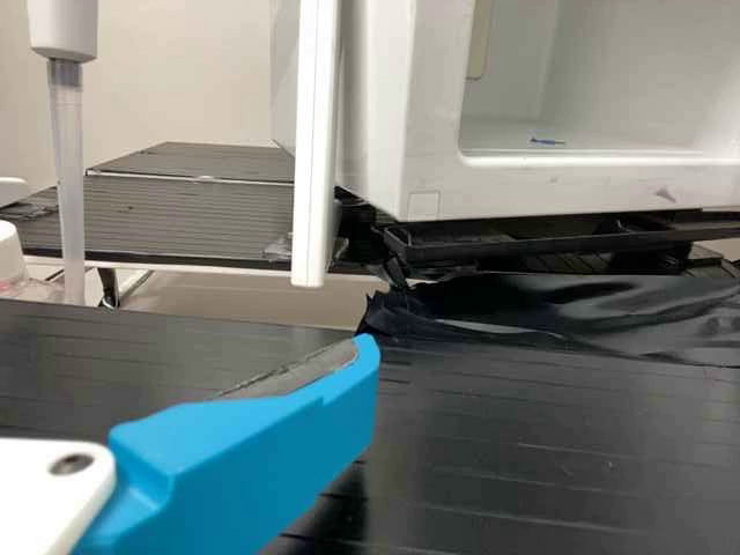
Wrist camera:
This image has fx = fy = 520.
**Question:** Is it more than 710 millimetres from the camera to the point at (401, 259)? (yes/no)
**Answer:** no

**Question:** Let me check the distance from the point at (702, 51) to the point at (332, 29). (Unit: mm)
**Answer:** 332 millimetres

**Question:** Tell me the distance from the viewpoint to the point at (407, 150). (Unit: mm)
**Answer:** 288 millimetres

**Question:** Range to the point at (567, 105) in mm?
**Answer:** 558 millimetres

